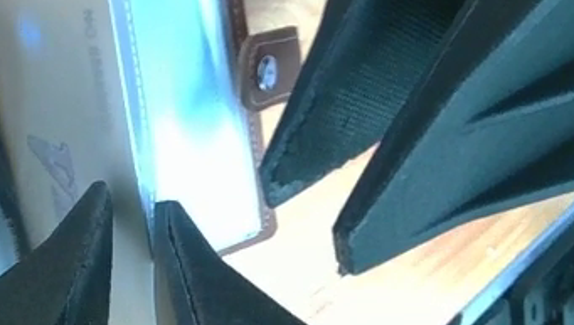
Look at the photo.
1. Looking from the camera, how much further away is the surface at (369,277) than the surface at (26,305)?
I'd say 9.5 inches.
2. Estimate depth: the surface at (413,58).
The surface at (413,58) sits about 7.3 inches away.
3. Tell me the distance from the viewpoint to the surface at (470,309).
Looks like 16.0 inches.
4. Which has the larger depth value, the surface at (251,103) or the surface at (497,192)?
Probably the surface at (251,103).
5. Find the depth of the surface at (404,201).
Around 6.1 inches.
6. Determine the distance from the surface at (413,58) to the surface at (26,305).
Just about 5.0 inches.
